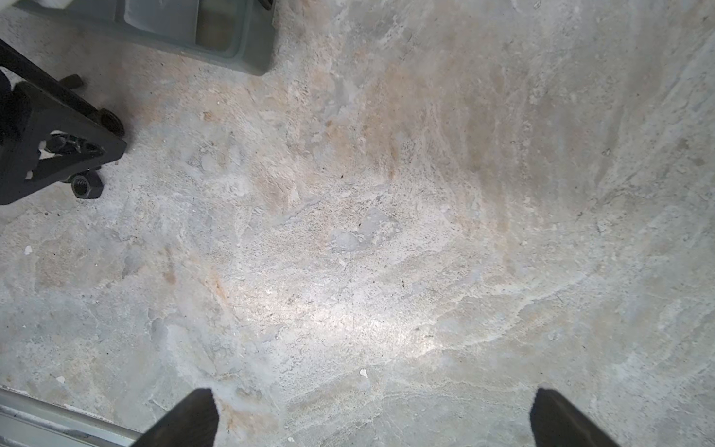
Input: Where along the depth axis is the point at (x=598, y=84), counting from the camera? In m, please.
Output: 0.194 m
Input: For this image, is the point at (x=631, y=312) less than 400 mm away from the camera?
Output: Yep
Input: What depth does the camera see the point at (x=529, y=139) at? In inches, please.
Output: 8.1 in
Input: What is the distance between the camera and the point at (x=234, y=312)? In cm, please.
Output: 26.4 cm
